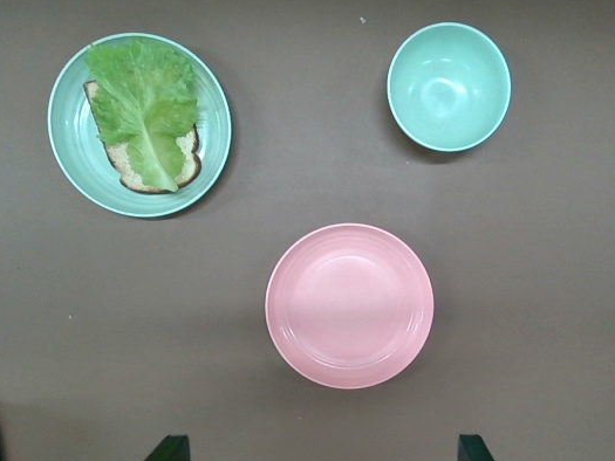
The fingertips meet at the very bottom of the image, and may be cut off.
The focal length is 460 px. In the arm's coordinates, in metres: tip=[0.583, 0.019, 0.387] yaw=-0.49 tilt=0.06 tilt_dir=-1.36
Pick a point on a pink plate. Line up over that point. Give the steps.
Pink plate: pixel (348, 307)
Going straight down, the gripper lands at: (332, 282)
Gap right in the image ≈ 0.019 m
Gap up in the image ≈ -0.031 m
Image right, in the arm's axes = (cos(yaw), sin(yaw)) = (cos(-0.49), sin(-0.49)) = (0.882, -0.471)
Image up, in the arm's axes = (-sin(yaw), cos(yaw)) = (0.471, 0.882)
Move = gap right · image right + gap up · image up = 0.019 · (0.882, -0.471) + (-0.031) · (0.471, 0.882) = (0.002, -0.036) m
Goal = tip + move = (0.583, 0.019) + (0.002, -0.036) = (0.585, -0.017) m
Distance to move = √(0.002² + (-0.036)²) = 0.036 m
Lined up already (within 0.02 m)? 0.036 ≥ 0.02, so no
